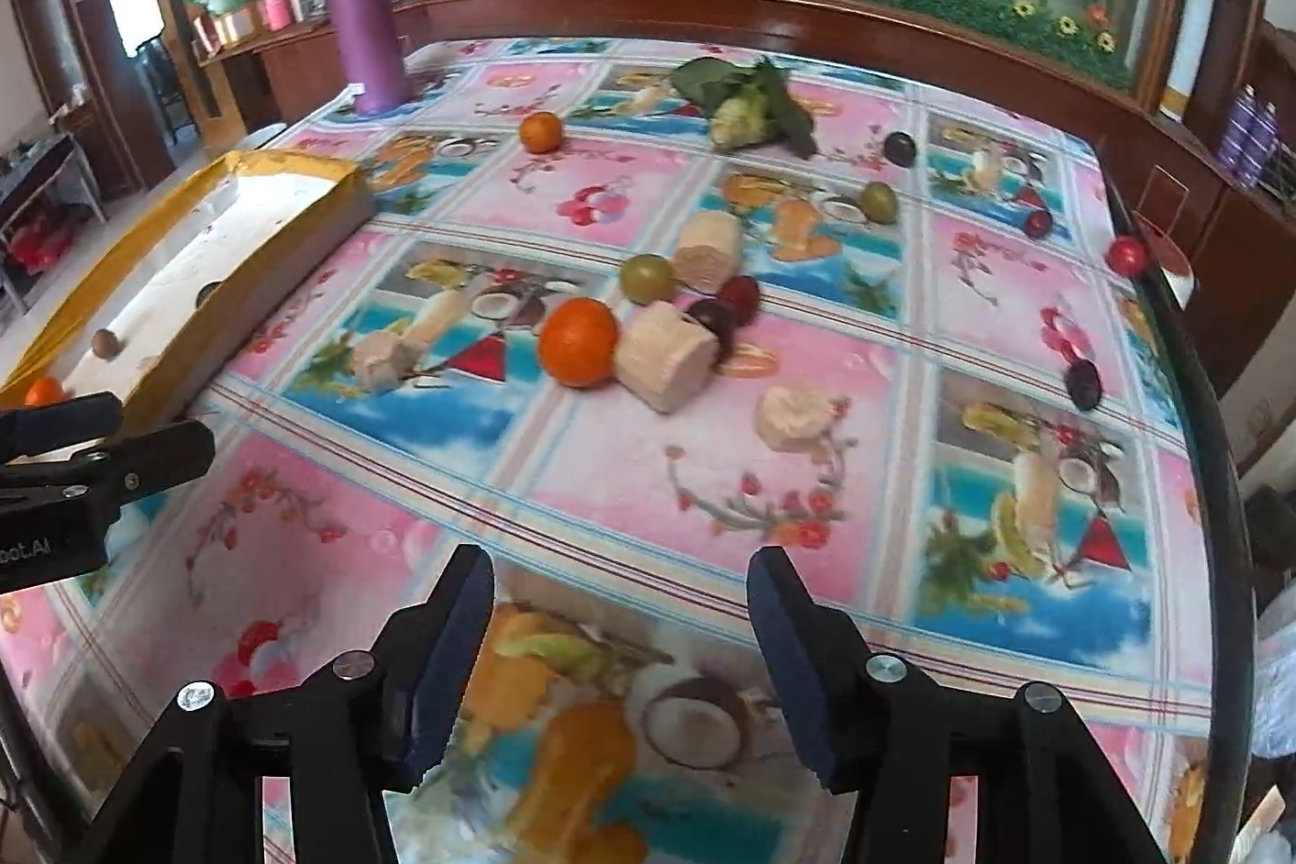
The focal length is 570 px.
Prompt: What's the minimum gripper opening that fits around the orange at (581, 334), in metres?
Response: 0.030

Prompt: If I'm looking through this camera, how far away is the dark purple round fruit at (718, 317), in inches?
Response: 8.8

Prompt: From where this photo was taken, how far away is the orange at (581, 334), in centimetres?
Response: 21.1

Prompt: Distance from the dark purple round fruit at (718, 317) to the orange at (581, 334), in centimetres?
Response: 5.7

